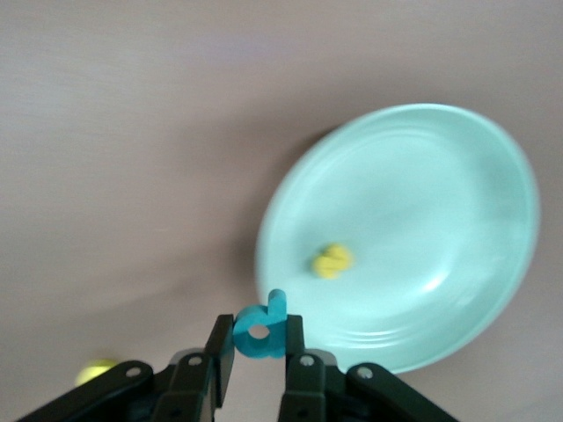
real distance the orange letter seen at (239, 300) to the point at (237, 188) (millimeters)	not visible
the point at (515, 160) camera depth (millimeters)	224
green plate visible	yes
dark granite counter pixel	dark granite counter not found
